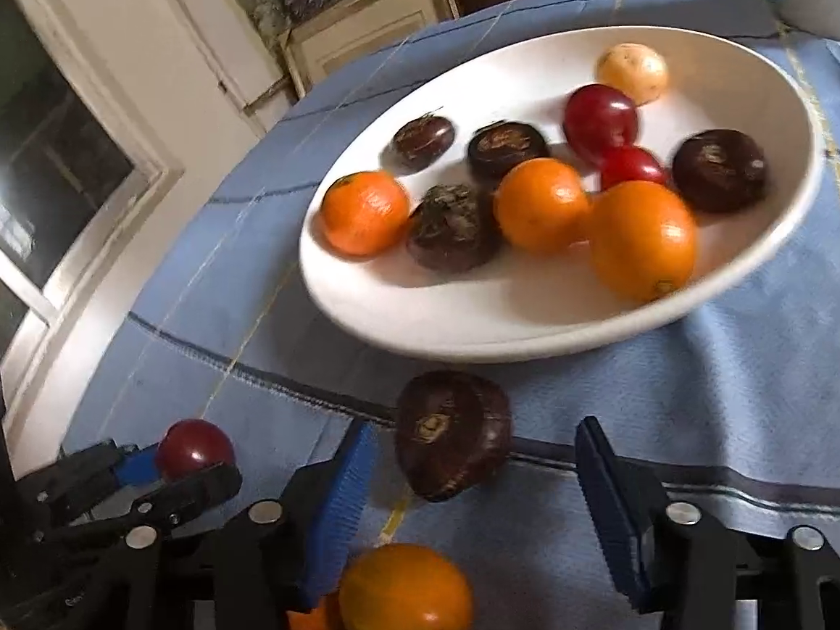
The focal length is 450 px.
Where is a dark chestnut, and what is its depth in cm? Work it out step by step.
Pixel: (451, 429)
Edge pixels: (395, 436), (511, 436)
Apparent span = 511 - 395 = 116 px
Real span ≈ 3.6 cm
Distance = focal length · real span / apparent span = 450 · 3.6 / 116 = 14.0 cm
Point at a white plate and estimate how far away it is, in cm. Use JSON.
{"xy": [520, 305], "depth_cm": 16.8}
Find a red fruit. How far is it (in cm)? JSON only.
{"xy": [601, 119], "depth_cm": 17.9}
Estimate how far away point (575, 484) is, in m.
0.13
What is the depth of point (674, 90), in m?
0.22
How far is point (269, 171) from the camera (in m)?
0.43
